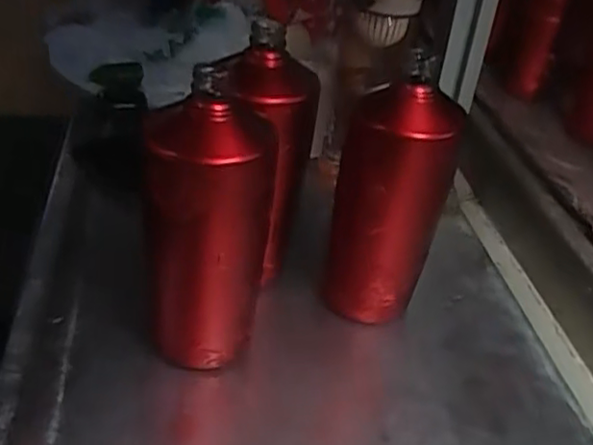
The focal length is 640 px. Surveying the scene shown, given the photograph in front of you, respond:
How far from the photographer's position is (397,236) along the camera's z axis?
476 mm

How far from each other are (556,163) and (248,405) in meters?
0.482

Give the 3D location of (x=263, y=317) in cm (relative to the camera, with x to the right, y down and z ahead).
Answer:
(-2.7, 7.7, 52.0)

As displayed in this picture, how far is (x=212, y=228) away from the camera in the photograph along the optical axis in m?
0.383

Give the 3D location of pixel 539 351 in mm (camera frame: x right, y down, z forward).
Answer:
(198, 105, 525)

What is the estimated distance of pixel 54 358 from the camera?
457mm

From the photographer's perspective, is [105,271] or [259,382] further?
[105,271]

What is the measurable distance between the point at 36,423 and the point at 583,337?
448 millimetres

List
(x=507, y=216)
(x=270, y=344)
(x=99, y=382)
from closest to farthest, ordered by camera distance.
1. (x=99, y=382)
2. (x=270, y=344)
3. (x=507, y=216)

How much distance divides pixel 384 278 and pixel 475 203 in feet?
1.030

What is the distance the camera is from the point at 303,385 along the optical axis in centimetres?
46.3

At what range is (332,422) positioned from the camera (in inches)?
17.38

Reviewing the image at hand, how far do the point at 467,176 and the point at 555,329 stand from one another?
0.263m

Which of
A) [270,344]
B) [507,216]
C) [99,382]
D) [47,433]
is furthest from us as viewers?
[507,216]

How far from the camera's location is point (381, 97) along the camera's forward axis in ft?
1.543

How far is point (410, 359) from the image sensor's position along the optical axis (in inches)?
19.57

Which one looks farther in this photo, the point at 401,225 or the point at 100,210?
the point at 100,210

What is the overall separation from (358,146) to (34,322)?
0.278 metres

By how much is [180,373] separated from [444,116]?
257 mm

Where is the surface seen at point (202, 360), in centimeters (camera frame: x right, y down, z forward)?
(-6.8, 10.0, 46.0)

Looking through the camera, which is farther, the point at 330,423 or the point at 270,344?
the point at 270,344

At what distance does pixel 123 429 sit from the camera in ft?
1.372

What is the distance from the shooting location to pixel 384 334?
519mm
